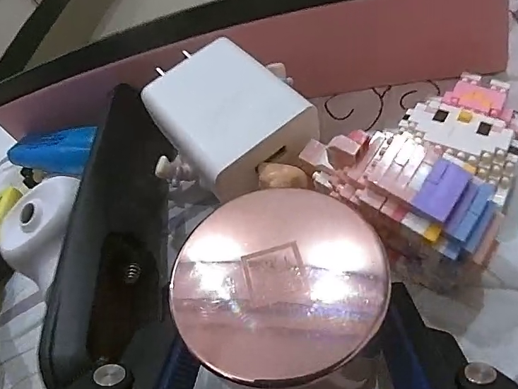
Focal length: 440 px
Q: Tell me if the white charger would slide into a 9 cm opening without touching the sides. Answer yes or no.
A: Yes
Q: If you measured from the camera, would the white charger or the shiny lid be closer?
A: The shiny lid
